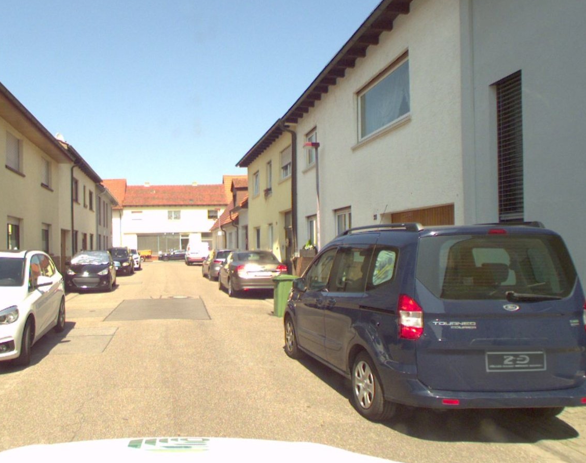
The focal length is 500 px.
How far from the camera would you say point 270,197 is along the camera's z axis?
77.3 ft

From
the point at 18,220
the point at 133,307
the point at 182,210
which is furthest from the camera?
the point at 182,210

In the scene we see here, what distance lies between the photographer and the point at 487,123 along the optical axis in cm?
851

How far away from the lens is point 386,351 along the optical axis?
4479 mm

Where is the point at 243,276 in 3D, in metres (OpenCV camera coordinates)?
(-1.52, 1.31, 14.95)

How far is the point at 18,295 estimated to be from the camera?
20.0 ft

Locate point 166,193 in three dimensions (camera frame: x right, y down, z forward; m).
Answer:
(-15.39, -4.61, 59.93)

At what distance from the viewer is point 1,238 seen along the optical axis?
13300 mm

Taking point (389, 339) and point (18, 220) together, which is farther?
point (18, 220)

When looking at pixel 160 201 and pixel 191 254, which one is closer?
pixel 191 254

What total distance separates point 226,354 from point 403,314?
3.34 metres

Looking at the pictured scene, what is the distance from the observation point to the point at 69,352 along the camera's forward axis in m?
6.83

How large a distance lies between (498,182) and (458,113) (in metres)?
1.44

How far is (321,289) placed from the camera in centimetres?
602

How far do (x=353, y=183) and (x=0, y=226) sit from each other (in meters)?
9.99

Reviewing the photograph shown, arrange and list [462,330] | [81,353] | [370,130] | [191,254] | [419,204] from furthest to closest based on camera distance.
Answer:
[191,254], [370,130], [419,204], [81,353], [462,330]

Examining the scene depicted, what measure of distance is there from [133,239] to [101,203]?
65.5 feet

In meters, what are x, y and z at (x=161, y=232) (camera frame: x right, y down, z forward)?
(-15.47, 0.11, 57.58)

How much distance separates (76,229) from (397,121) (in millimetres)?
20071

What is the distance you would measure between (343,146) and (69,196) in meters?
15.8

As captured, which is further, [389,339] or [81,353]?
[81,353]

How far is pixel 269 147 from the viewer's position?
23690 millimetres

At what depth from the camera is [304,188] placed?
18.1 m
